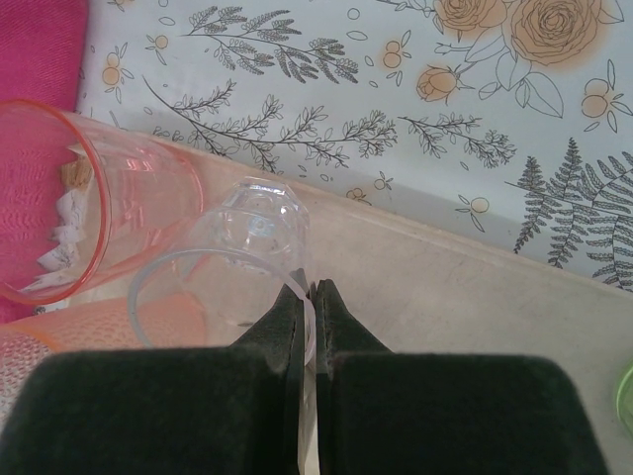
**Work out how far the point at [526, 56] is from the camera's viewpoint.
Options: 13.9 inches | 7.3 inches | 2.0 inches | 3.8 inches**
7.3 inches

**Taking depth into account, what's the distance between the point at [400, 66] and the point at [526, 56]?
Options: 4.0 inches | 2.4 inches | 6.8 inches**
2.4 inches

**What is the Euclidean distance between the point at [184, 31] and the point at [210, 201]?
Options: 4.0 inches | 2.3 inches**
4.0 inches

**What's the 3D distance the point at [427, 239] to the point at [221, 113]?
Options: 5.5 inches | 2.5 inches**
5.5 inches

**Depth reading at the point at [221, 113]?
Options: 2.2 inches | 9.1 inches | 18.4 inches | 4.4 inches**
9.1 inches

**Camera-to-point at [210, 201] range?
Options: 4.2 inches | 9.1 inches | 6.2 inches**
9.1 inches

**i need the depth for the point at [426, 30]
Options: 4.3 inches | 1.3 inches | 7.7 inches | 2.4 inches**
7.7 inches

**How far off is the point at [427, 239] from whoever took this picture?
Options: 12.5 inches | 5.1 inches | 19.6 inches | 8.0 inches**
8.0 inches

